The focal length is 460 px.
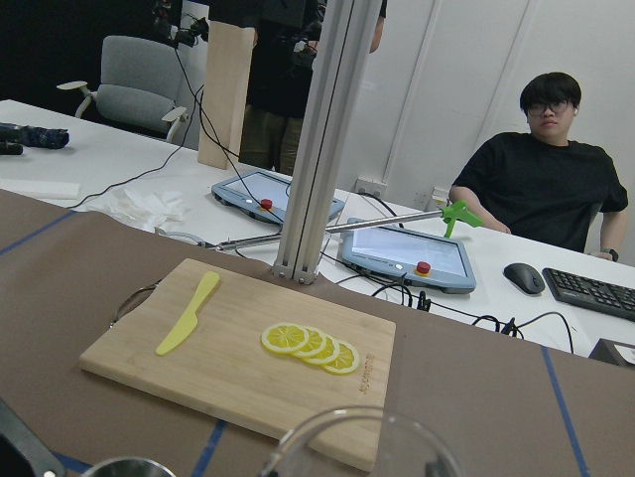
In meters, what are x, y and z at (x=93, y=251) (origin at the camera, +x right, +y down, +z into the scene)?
(-0.339, 0.023, 0.692)

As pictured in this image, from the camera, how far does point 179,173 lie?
127.5 centimetres

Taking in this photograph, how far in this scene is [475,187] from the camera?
1.794m

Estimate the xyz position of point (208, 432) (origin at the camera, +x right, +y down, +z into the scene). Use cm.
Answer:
(-11.0, 19.7, 46.1)

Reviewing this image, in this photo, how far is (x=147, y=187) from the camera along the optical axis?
1.160 m

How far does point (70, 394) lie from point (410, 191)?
237.0 centimetres

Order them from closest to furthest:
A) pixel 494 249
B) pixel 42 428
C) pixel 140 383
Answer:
pixel 42 428 → pixel 140 383 → pixel 494 249

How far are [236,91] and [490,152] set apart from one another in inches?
40.63

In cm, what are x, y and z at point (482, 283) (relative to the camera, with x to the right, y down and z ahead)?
(37.9, 10.8, 106.2)

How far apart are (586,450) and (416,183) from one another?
2.186 m

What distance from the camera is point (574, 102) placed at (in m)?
1.679

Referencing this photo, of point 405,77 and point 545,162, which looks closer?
point 545,162

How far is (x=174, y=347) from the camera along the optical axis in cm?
52.8

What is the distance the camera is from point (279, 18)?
1.158 m

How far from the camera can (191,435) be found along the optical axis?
454mm

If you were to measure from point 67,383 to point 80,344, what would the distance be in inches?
2.32

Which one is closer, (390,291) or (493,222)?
(390,291)

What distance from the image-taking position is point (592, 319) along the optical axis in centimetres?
101.7

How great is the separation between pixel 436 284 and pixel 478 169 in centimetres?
98.6

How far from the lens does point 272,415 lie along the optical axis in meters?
0.475

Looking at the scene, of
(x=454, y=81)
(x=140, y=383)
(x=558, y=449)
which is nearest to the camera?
(x=140, y=383)

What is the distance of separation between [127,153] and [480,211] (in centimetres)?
121.4
